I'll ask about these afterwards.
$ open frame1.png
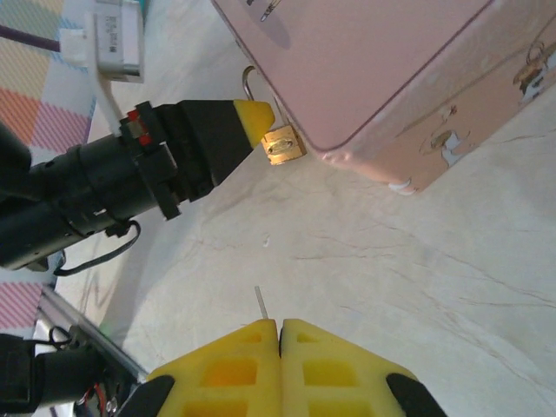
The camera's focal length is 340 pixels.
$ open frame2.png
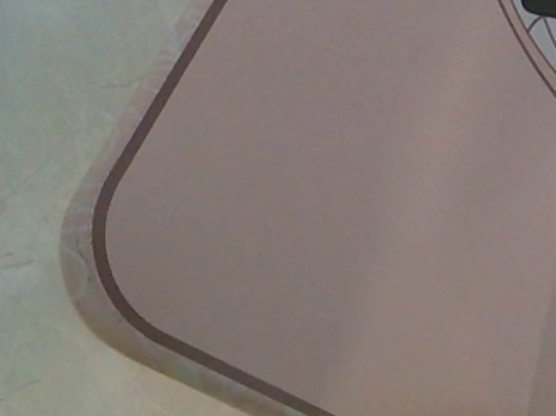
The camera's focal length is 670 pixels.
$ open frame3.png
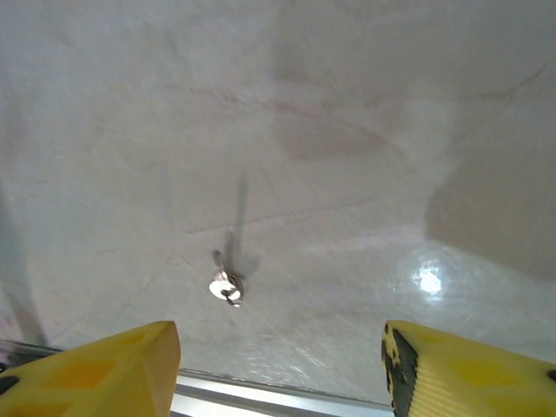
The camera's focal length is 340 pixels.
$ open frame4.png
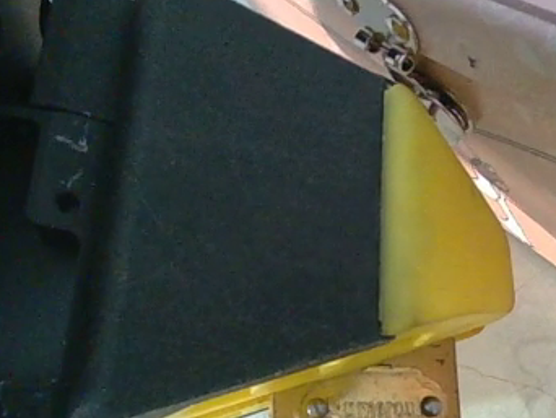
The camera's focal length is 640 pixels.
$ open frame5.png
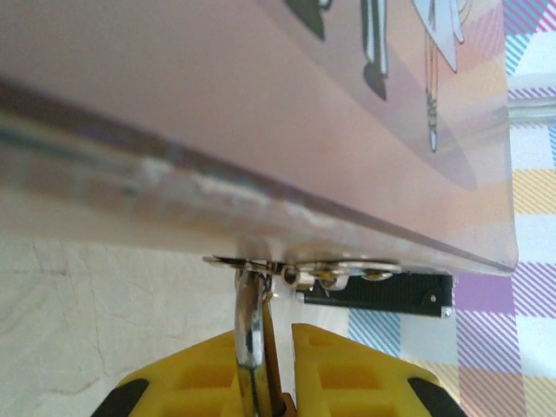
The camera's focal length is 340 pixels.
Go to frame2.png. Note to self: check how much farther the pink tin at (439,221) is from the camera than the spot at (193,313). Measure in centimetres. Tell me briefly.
I'd say 2.0 centimeters.
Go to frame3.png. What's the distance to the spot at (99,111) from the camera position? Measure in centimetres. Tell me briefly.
Estimated at 17.9 centimeters.
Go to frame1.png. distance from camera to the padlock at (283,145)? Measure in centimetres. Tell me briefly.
Approximately 25.9 centimeters.
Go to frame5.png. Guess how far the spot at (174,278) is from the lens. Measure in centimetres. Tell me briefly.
Its depth is about 21.2 centimeters.
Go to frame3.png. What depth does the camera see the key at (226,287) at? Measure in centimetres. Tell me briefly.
Close to 17.1 centimeters.
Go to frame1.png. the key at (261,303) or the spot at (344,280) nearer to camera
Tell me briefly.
Should be the spot at (344,280).
